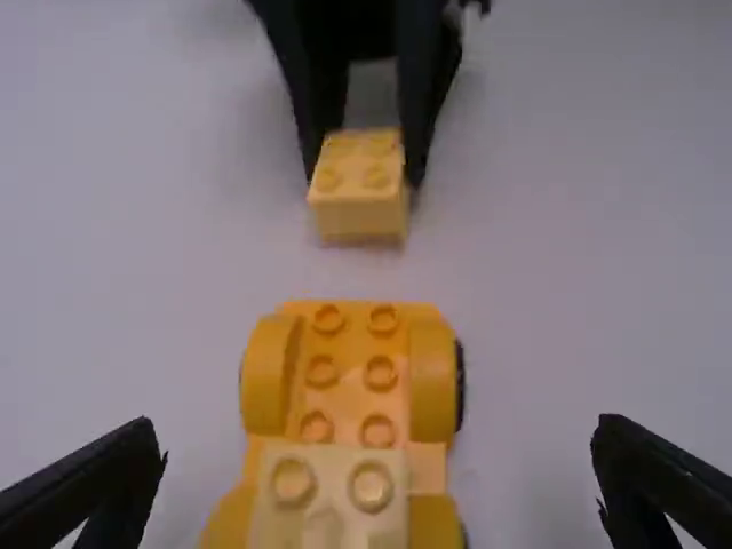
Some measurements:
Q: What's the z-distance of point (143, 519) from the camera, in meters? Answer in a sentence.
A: The range from the camera to point (143, 519) is 0.088 m.
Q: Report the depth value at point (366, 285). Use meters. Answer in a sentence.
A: In this image, the depth of point (366, 285) is roughly 0.169 m.
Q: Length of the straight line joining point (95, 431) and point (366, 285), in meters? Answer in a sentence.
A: The estimated distance from point (366, 285) to point (95, 431) is 0.101 m.
